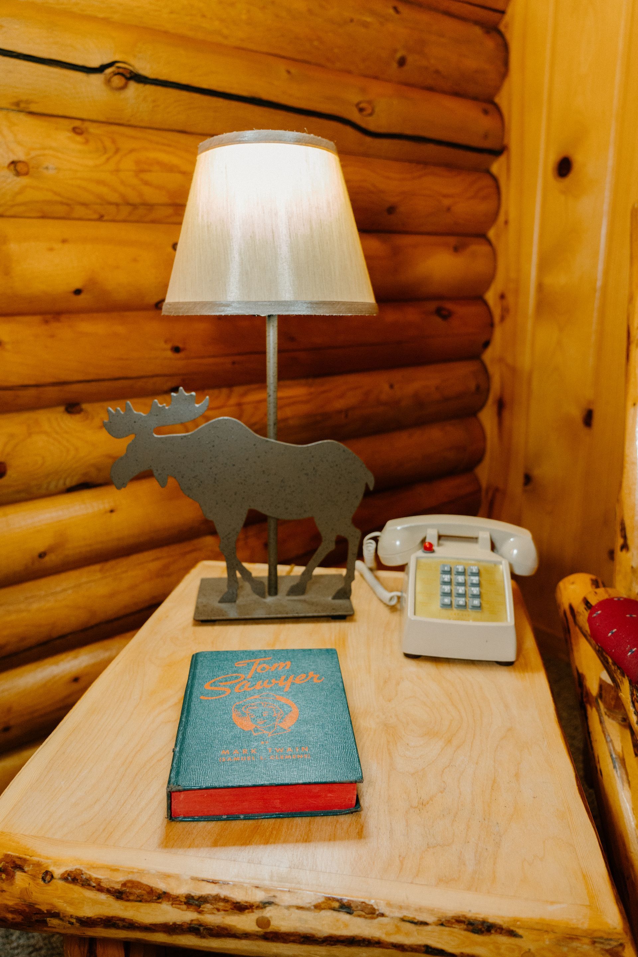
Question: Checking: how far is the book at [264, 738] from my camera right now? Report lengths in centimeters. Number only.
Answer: 83.3

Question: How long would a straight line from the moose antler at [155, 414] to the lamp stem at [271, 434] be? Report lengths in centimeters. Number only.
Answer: 14.0

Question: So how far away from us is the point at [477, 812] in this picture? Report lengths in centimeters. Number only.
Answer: 78.9

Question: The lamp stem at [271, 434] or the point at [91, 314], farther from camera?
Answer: point at [91, 314]

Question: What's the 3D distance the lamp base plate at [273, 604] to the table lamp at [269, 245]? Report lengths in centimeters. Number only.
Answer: 42.6

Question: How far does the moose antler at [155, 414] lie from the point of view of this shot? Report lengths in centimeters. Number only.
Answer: 102.9

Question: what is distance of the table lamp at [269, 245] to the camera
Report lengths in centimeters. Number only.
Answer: 96.6

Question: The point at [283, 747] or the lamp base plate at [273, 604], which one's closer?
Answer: point at [283, 747]

